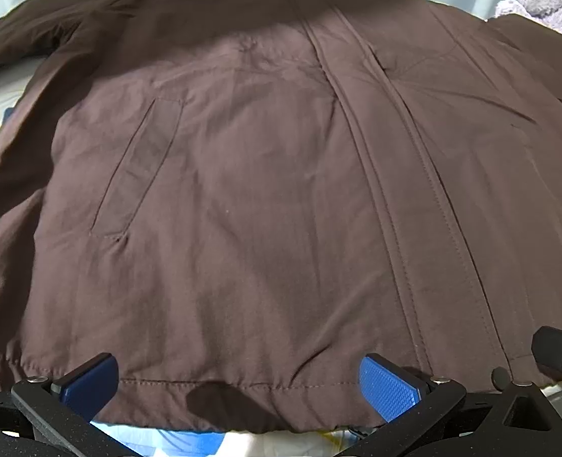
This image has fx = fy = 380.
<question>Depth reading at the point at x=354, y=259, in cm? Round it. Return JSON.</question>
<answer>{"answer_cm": 21}</answer>
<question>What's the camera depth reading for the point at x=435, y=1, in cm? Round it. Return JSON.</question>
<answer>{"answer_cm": 70}</answer>
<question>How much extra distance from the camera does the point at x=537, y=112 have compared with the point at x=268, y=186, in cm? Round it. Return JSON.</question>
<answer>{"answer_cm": 15}</answer>
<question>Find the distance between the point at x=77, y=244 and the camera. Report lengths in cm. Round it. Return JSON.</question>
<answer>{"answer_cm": 19}</answer>
